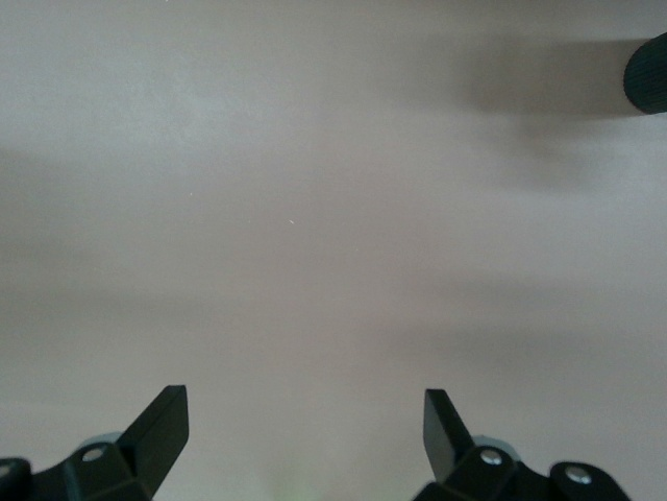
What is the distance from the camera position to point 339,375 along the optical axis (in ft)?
2.040

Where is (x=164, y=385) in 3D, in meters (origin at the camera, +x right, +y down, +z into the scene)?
(-0.272, 0.211, 0.635)

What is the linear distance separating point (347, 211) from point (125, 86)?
1.161 ft

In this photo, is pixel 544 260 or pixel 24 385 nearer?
pixel 544 260

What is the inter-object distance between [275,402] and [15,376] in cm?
42.1

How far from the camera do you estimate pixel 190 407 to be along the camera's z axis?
641 mm

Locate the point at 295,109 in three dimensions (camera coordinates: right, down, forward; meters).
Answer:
(-0.056, -0.196, 0.553)

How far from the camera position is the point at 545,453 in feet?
2.081

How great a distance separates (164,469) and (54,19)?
65.1 centimetres

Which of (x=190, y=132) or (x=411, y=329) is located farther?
(x=411, y=329)

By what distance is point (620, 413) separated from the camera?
61.8 centimetres

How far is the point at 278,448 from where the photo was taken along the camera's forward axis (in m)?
0.648

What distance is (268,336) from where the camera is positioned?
2.015ft

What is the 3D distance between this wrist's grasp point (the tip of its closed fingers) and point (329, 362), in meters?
0.468

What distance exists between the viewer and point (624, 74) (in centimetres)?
53.0

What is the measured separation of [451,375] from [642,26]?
537mm

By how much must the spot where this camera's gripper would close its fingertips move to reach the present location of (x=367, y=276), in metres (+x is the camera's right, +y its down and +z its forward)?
(0.056, -0.025, 0.428)

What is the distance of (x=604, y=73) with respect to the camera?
53.2 centimetres

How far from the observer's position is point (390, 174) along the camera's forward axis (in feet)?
1.854

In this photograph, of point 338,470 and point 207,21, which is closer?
point 207,21

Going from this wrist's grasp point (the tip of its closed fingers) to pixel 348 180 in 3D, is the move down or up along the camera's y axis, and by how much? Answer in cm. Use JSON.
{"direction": "up", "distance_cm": 16.1}

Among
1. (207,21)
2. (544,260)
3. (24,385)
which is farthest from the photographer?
(24,385)

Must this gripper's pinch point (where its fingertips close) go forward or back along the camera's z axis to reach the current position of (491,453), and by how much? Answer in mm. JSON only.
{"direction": "back", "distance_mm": 60}

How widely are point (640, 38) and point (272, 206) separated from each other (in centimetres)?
53.5

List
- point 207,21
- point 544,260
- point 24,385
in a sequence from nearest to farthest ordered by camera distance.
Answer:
point 207,21
point 544,260
point 24,385

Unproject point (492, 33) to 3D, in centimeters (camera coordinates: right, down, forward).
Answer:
(20.6, -28.8, 52.7)

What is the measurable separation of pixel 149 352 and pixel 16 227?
27.0cm
